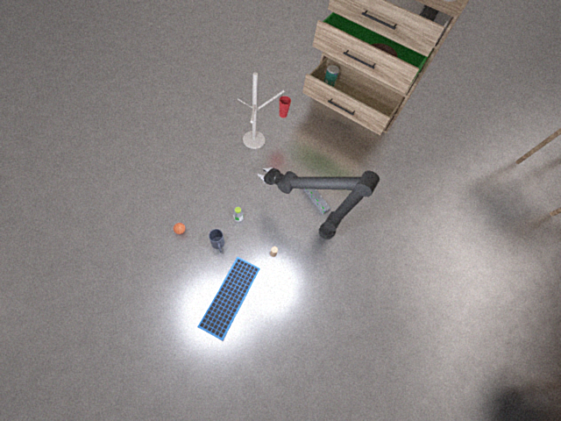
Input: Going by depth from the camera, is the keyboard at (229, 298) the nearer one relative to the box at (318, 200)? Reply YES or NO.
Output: YES.
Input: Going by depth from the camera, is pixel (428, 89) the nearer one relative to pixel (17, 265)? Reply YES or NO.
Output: NO.
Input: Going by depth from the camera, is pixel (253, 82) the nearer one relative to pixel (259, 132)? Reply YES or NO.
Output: YES.
